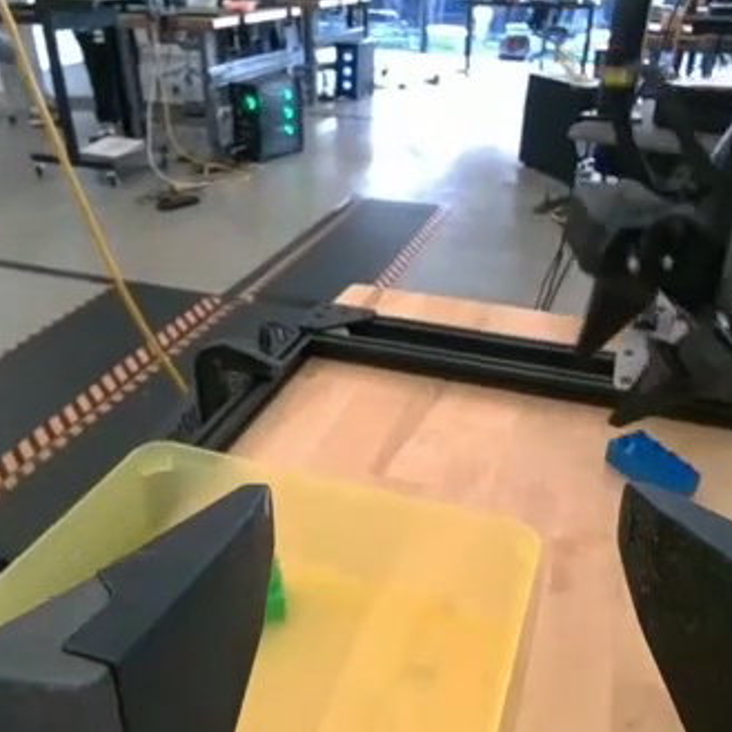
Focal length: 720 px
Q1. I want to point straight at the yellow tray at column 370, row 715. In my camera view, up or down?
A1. For the fingers to point right at the yellow tray at column 370, row 715, the wrist-cam view says move down.

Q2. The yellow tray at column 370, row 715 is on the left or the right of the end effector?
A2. In this image, the yellow tray at column 370, row 715 sits on the gripper's left.

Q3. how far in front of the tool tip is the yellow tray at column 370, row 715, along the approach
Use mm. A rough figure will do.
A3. For the fingertips to be even with the yellow tray at column 370, row 715, the arm must advance 193 mm.

